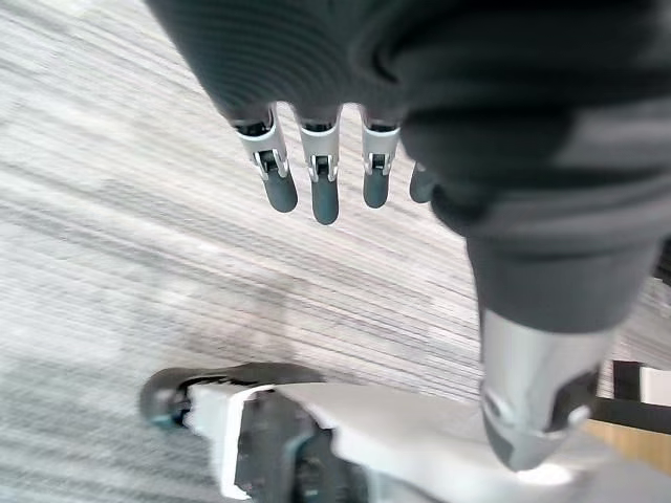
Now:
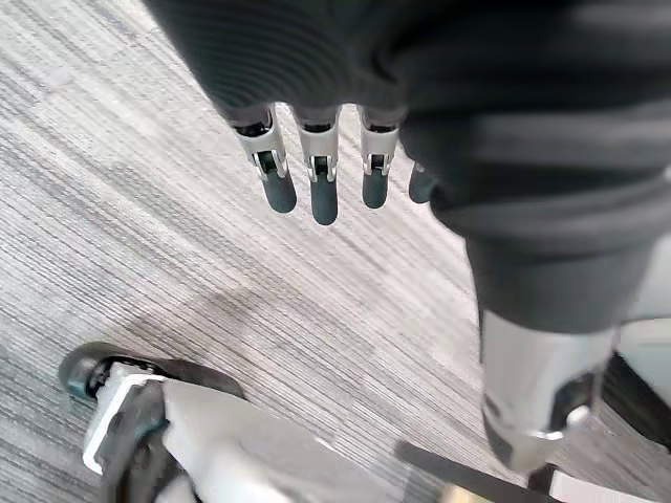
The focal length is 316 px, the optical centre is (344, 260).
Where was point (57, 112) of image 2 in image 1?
[21, 144]
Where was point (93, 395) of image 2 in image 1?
[181, 423]
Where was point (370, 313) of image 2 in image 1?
[416, 265]
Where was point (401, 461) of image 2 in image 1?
hidden
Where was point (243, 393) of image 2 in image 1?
[319, 378]
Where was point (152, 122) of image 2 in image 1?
[123, 123]
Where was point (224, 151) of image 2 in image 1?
[210, 133]
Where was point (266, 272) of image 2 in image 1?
[301, 253]
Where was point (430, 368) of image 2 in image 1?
hidden
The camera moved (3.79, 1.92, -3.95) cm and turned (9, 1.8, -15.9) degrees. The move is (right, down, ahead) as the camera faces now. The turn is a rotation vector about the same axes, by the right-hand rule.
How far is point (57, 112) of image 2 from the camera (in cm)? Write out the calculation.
Match in image 1: (21, 144)
Lens distortion: small
Without the rotation = (21, 144) rotated by (-9, -1.8, 15.9) degrees = (59, 114)
Shift in x = 59 - 57 = 2 px, too small to triangulate
Estimated depth: about 38.6 cm
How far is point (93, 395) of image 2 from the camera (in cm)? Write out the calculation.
Match in image 1: (181, 423)
Lens distortion: small
Without the rotation = (181, 423) rotated by (-9, -1.8, 15.9) degrees = (103, 435)
Shift in y = 435 - 395 = 40 px
Pixels from centre = 435 - 260 = 175 px
Depth = (focal length * move down - pixels from centre * move ahead) / shift = (316 * 1.92 - 175 * (-3.95)) / 40 = (606.72 - (-691.25)) / 40 = 1297.97 / 40 = 32.4 cm
